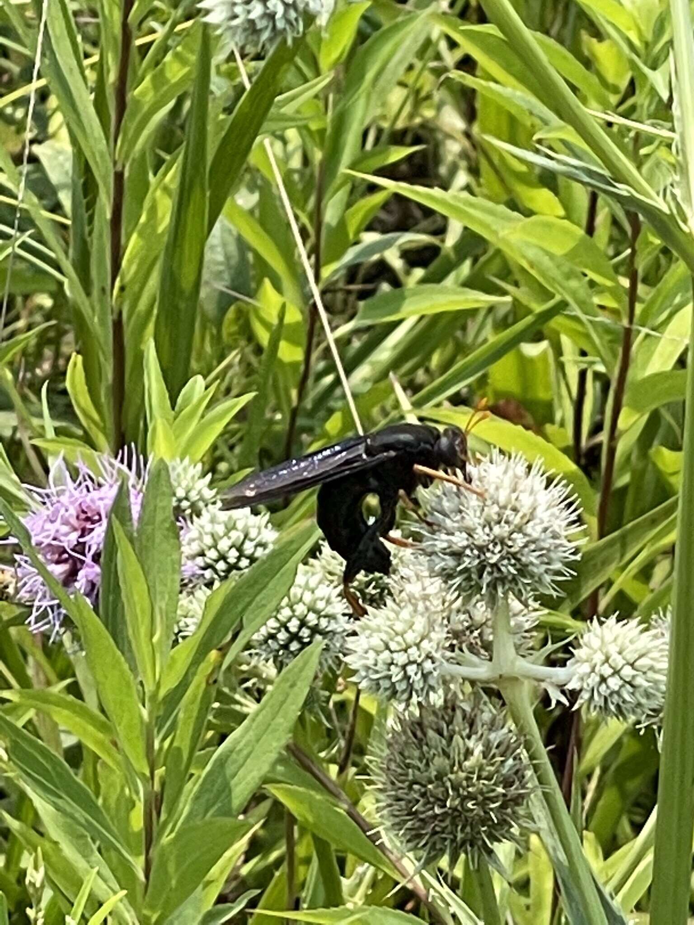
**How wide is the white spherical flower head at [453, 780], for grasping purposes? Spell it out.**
Two centimetres.

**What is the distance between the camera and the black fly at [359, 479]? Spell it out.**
Thirty centimetres.

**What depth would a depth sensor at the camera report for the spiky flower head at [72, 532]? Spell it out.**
Twenty-nine centimetres.

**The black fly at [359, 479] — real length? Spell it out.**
Three centimetres.

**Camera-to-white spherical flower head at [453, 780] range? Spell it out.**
Twenty-six centimetres.

